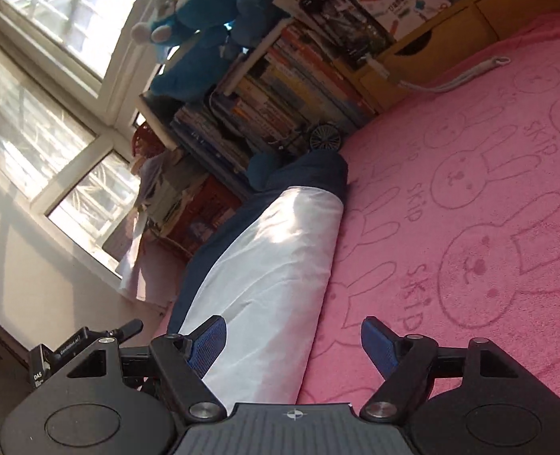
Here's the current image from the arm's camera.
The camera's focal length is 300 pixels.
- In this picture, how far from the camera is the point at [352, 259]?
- Around 27.6cm
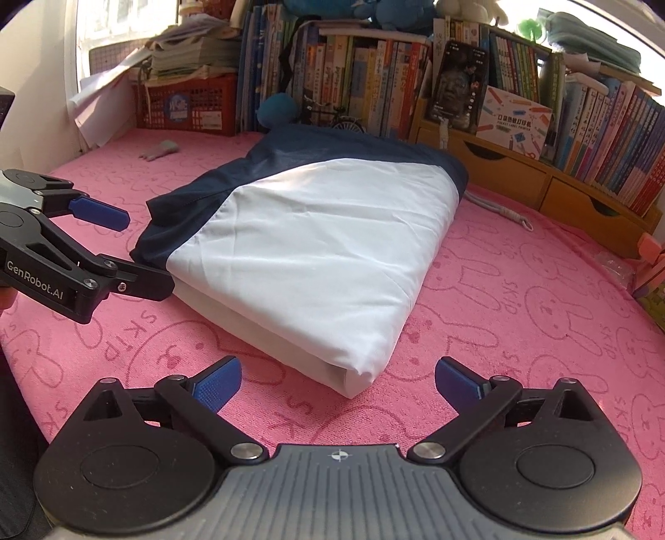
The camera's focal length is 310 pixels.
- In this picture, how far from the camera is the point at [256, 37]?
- Around 44.0cm
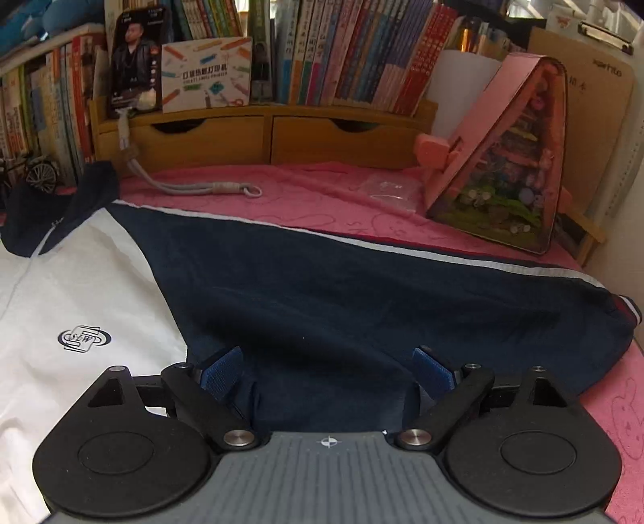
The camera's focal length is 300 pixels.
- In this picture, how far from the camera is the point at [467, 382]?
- Around 7.9cm
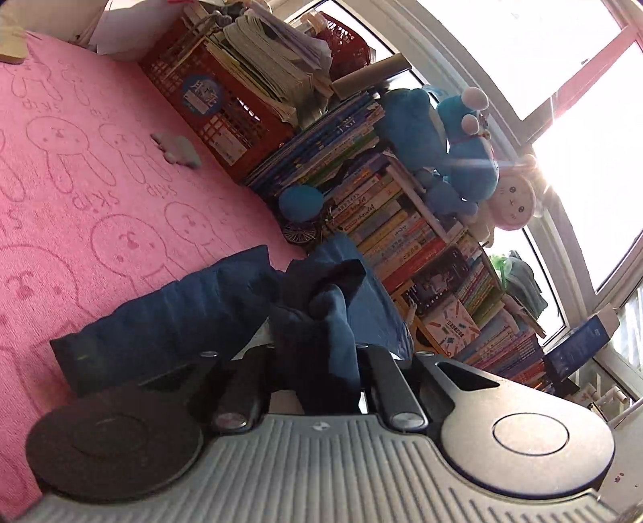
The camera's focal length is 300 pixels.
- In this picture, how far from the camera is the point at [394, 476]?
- Around 4.4cm
